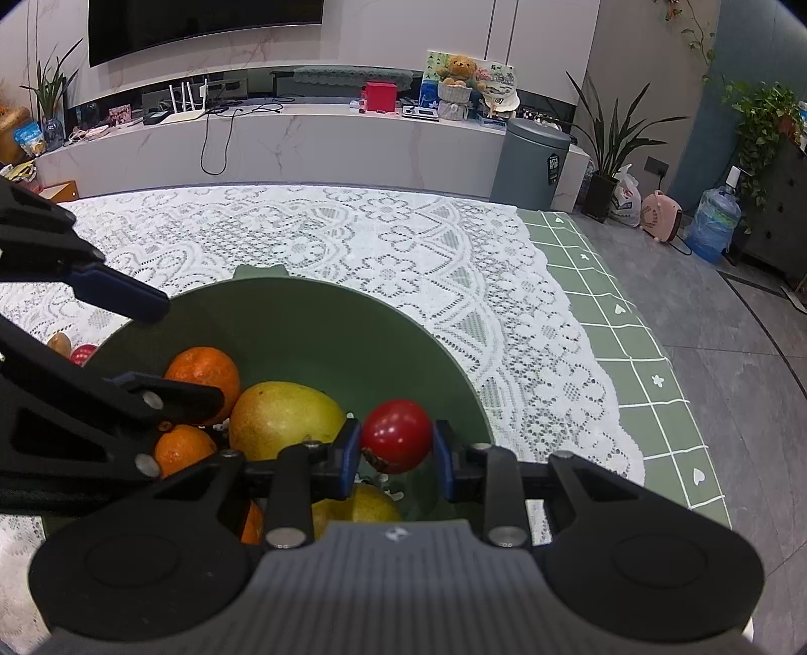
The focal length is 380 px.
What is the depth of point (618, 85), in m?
1.274
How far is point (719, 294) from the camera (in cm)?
131.9
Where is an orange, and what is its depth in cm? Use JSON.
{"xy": [203, 365], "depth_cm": 17.6}
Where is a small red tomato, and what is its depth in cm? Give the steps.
Location: (396, 433)
Opposite edges: (396, 399), (396, 473)
Apparent span = 473 - 399 = 74 px
Physical span ≈ 2.9 cm
Depth = focal length * physical span / apparent span = 380 * 2.9 / 74 = 14.9 cm
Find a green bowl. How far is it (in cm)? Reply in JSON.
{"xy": [329, 337], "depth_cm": 20.5}
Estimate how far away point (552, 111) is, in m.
1.452
